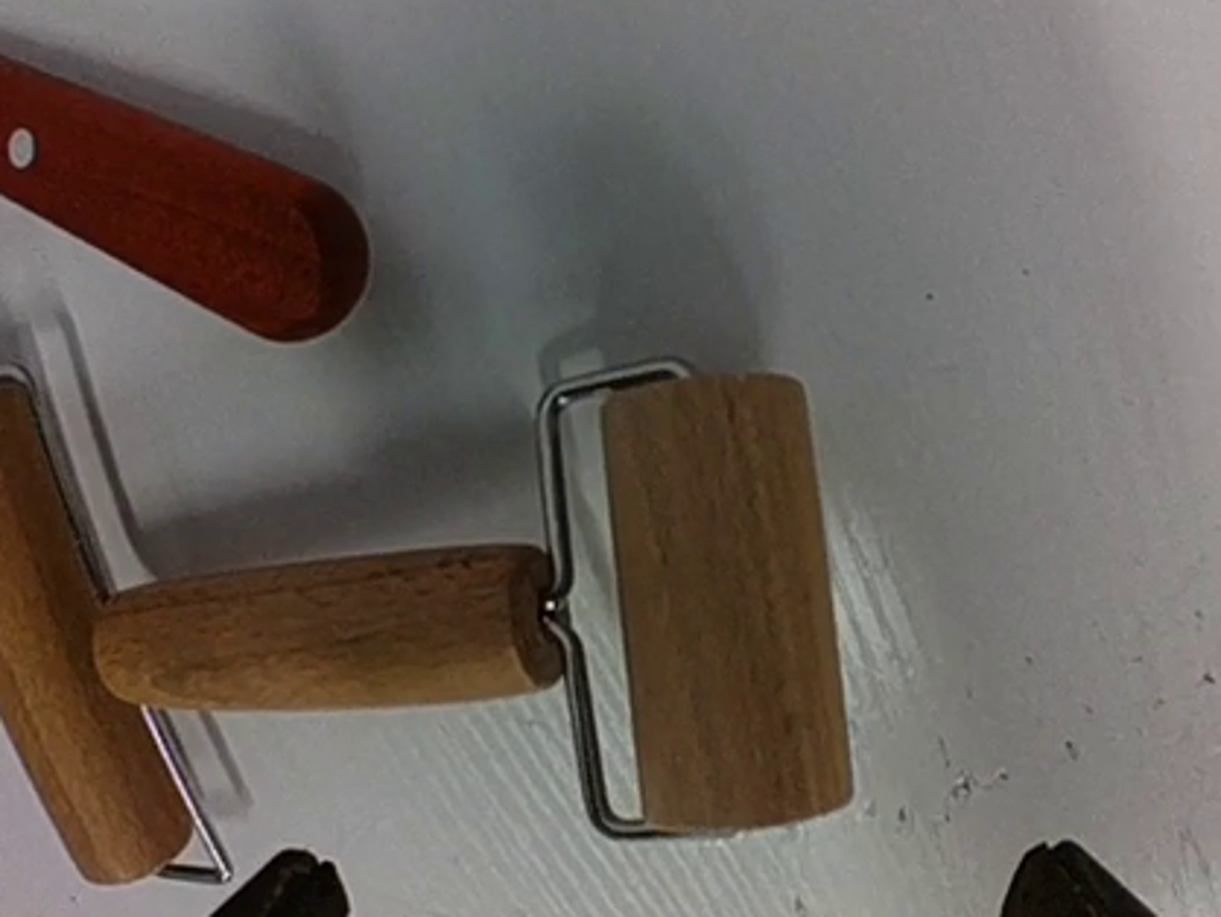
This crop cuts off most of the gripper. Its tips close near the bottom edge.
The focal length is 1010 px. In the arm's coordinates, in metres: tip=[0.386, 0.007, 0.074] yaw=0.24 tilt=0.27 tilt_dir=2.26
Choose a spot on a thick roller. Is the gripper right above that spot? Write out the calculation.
Thick roller: pixel (717, 518)
Spot straight below the gripper: (736, 708)
Error right in the picture ≈ -0.003 m
Error up in the picture ≈ 0.025 m
Picture right, in the arm's axes = (cos(yaw), sin(yaw)) = (cos(0.24), sin(0.24)) = (0.971, 0.238)
Picture up, in the arm's axes = (-sin(yaw), cos(yaw)) = (-0.238, 0.971)
Move = error right * picture right + error up * picture up = -0.003 * (0.971, 0.238) + 0.025 * (-0.238, 0.971) = (-0.009, 0.024) m
New position = tip + move = (0.386, 0.007) + (-0.009, 0.024) = (0.377, 0.031) m
Distance to move = sqrt((-0.009)^2 + 0.024^2) = 0.026 m
Lined up (within 0.02 m)? 0.026 >= 0.02, so no
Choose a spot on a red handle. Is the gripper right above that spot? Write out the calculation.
Red handle: pixel (235, 232)
Spot straight below the gripper: (736, 708)
Error right in the picture ≈ -0.082 m
Error up in the picture ≈ 0.063 m
Picture right, in the arm's axes = (cos(yaw), sin(yaw)) = (cos(0.24), sin(0.24)) = (0.971, 0.238)
Picture up, in the arm's axes = (-sin(yaw), cos(yaw)) = (-0.238, 0.971)
Move = error right * picture right + error up * picture up = -0.082 * (0.971, 0.238) + 0.063 * (-0.238, 0.971) = (-0.095, 0.042) m
New position = tip + move = (0.386, 0.007) + (-0.095, 0.042) = (0.291, 0.049) m
Distance to move = sqrt((-0.095)^2 + 0.042^2) = 0.104 m
Lined up (within 0.02 m)? 0.104 >= 0.02, so no
